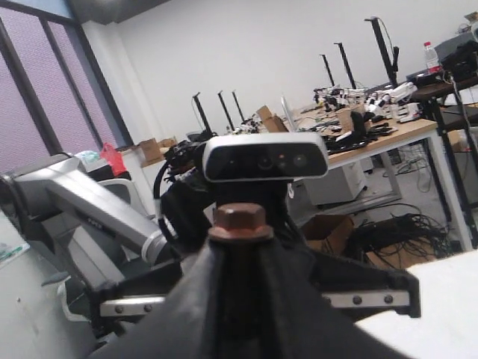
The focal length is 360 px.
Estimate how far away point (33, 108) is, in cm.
350.3
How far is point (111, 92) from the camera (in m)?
5.005
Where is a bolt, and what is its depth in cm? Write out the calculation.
Location: (239, 222)
Edge pixels: (214, 222), (265, 220)
Apparent size = √((265 - 214)² + (222 - 220)²) = 51 px
Physical size ≈ 1.6 cm
Depth = focal length · physical size / apparent size = 360 · 1.6 / 51 = 11.3 cm
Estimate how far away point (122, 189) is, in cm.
240.5
